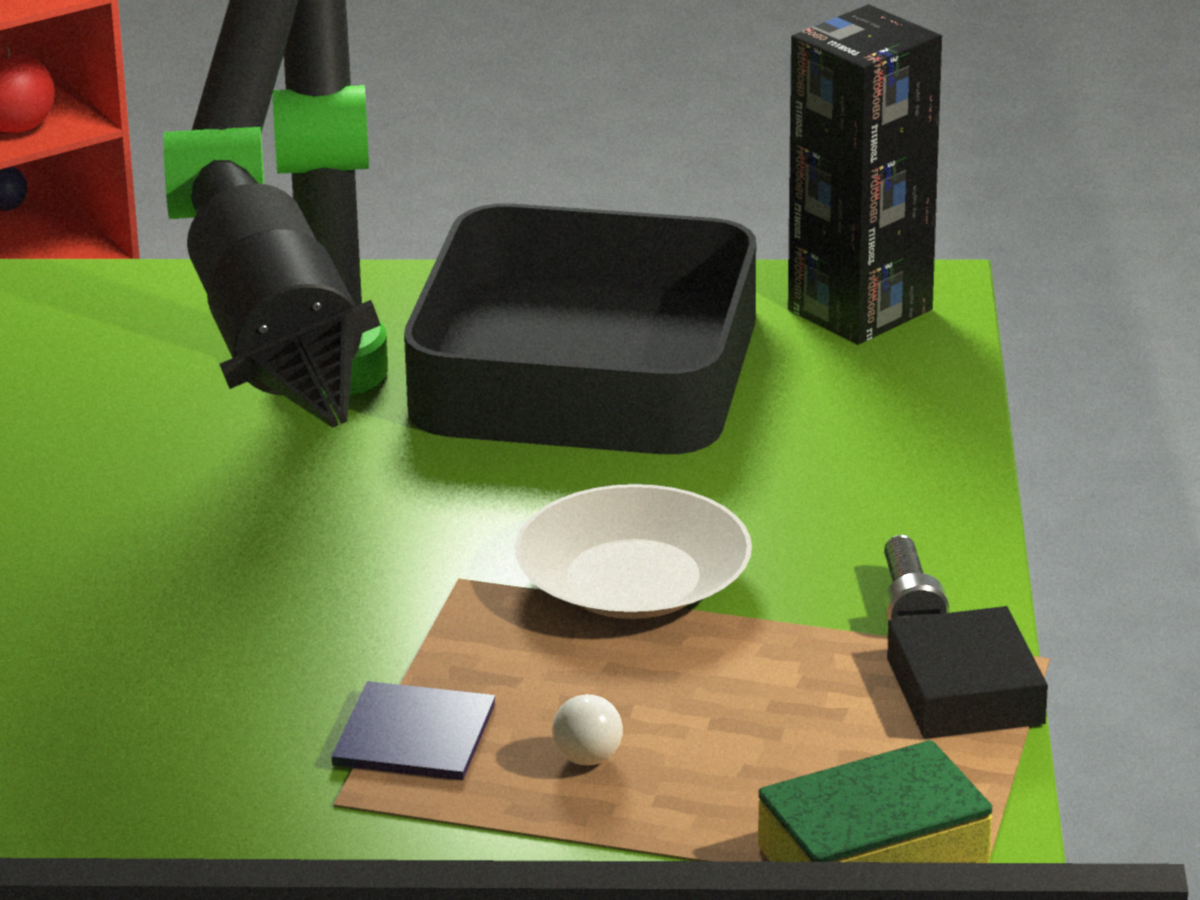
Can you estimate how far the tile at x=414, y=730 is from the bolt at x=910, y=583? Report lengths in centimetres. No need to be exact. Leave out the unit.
31
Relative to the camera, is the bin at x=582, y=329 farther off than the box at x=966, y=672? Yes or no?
Yes
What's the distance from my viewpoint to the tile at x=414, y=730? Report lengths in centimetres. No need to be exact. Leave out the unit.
227
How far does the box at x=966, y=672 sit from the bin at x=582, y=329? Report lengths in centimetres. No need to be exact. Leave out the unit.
52
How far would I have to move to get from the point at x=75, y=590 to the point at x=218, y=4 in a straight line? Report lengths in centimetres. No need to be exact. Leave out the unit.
236
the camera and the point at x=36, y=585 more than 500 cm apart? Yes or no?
No
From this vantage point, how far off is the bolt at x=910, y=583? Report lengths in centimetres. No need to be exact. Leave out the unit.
234
